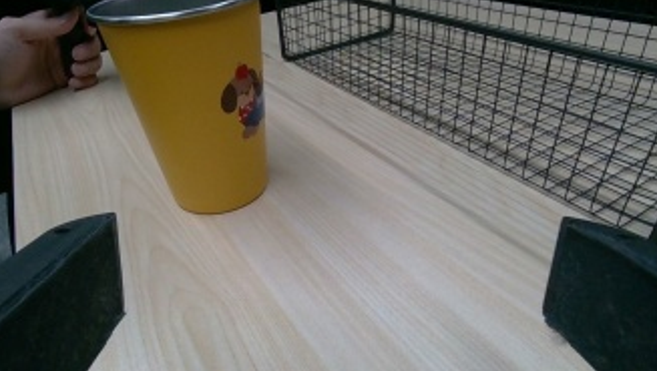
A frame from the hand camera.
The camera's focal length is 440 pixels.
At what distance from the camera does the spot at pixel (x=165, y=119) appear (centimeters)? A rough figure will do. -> Roughly 20 centimeters
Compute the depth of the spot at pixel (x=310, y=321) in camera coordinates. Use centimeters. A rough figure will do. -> Roughly 18 centimeters
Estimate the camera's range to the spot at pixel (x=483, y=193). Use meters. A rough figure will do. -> Roughly 0.25 meters
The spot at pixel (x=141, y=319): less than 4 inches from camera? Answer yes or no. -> No
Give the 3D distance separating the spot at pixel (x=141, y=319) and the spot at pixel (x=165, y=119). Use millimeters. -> Roughly 94 millimeters
